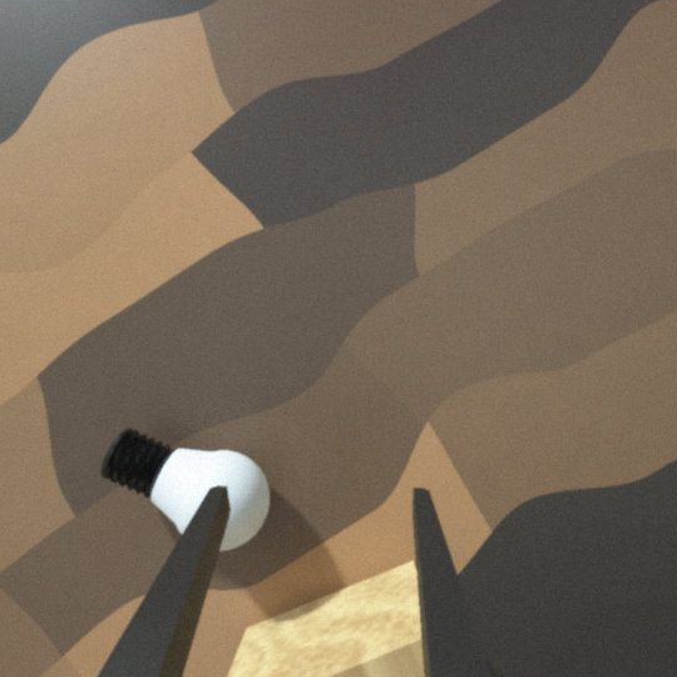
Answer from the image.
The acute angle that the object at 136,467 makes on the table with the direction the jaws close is 24 degrees.
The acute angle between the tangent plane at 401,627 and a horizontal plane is 90 degrees.
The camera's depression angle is 88 degrees.
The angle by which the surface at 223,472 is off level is 48 degrees.
